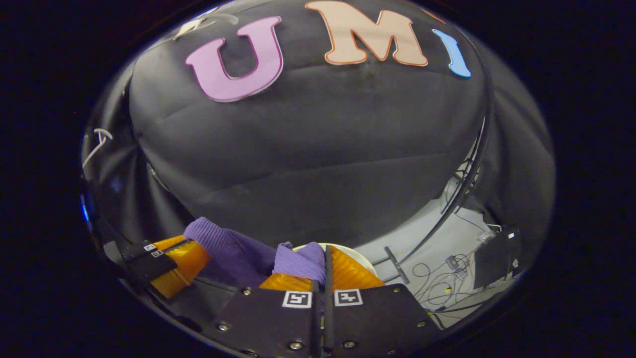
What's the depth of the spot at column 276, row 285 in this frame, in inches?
Its depth is about 3.0 inches.

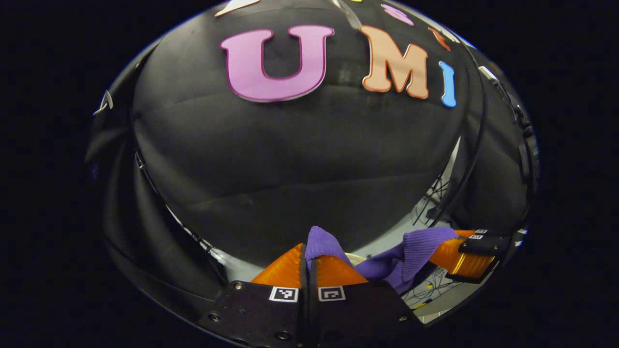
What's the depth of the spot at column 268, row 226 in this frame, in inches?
Its depth is about 20.8 inches.

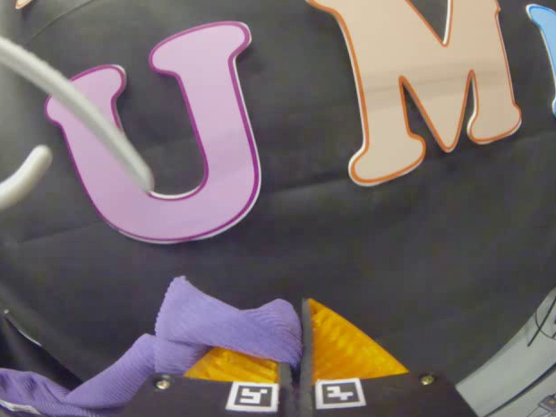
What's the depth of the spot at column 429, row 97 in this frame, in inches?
Its depth is about 11.6 inches.

